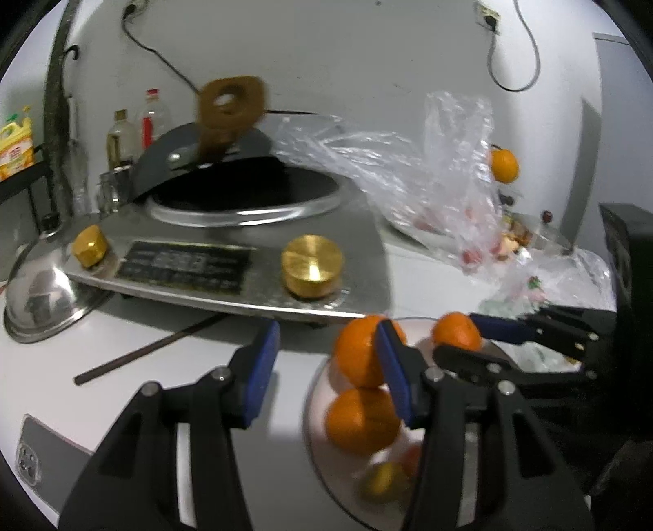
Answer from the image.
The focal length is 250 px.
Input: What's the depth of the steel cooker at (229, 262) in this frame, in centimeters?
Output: About 17.9 cm
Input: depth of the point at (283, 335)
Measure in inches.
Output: About 8.5 in
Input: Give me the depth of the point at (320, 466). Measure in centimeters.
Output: About 9.7 cm
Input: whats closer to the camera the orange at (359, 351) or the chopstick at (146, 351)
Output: The orange
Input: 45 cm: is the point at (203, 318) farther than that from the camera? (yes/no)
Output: No
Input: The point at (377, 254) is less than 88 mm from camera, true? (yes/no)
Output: No
